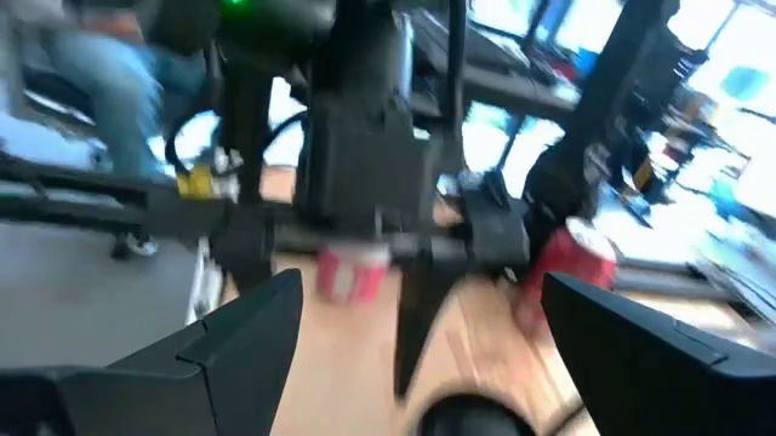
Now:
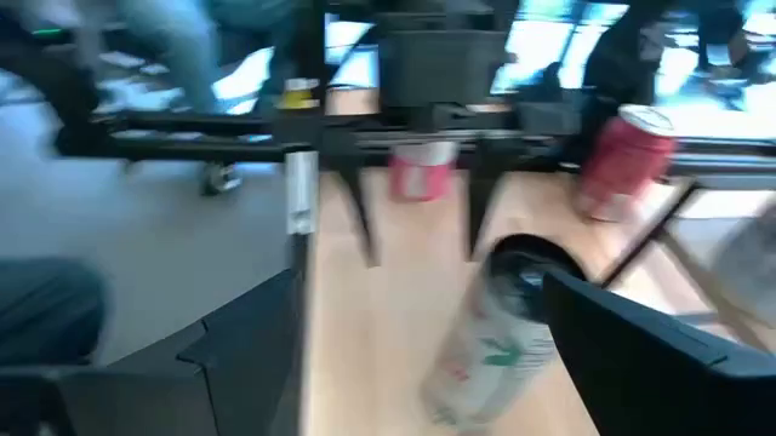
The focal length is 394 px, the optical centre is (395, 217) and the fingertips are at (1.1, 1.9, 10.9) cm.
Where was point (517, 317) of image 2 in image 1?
out of view
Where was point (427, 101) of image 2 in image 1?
[360, 205]
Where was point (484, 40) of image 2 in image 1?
[433, 144]
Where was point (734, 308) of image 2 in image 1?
out of view
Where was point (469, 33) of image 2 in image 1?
[418, 135]
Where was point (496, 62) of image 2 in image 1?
[443, 167]
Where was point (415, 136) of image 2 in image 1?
[345, 239]
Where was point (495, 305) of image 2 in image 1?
out of view
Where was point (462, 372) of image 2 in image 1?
out of view
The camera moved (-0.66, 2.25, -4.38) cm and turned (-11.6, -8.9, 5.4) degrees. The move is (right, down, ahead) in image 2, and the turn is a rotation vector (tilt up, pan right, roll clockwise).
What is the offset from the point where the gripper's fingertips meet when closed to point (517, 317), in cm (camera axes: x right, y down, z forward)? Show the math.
In image 1: out of view, so can't triangulate
Depth by eye ≈ 17.5 cm
Right of the camera = (x − centre x) × depth ÷ focal length = (517 − 395) × 17.5 ÷ 394 = 5.4 cm
Down from the camera = (y − centre y) × depth ÷ focal length = (317 − 217) × 17.5 ÷ 394 = 4.4 cm
Offset = (right, down, depth) − fingertips = (5.4, 4.4, 17.5) − (1.1, 1.9, 10.9) = (4.3, 2.5, 6.6) cm
Between the fingers? no
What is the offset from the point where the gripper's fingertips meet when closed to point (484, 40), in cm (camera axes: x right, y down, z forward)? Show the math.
In image 1: (433, 144)
Lens distortion: small
Corrected for the turn = (433, 144) rotated by (11.6, 8.9, -5.4) degrees = (489, 47)
Shift in y = 47 − 40 = 7 px, too small to triangulate
Depth by eye ≈ 17.3 cm
Right of the camera = (x − centre x) × depth ÷ focal length = (484 − 395) × 17.3 ÷ 394 = 3.9 cm
Down from the camera = (y − centre y) × depth ÷ focal length = (40 − 217) × 17.3 ÷ 394 = -7.8 cm
Offset = (right, down, depth) − fingertips = (3.9, -7.8, 17.3) − (1.1, 1.9, 10.9) = (2.8, -9.7, 6.4) cm
Between the fingers? no
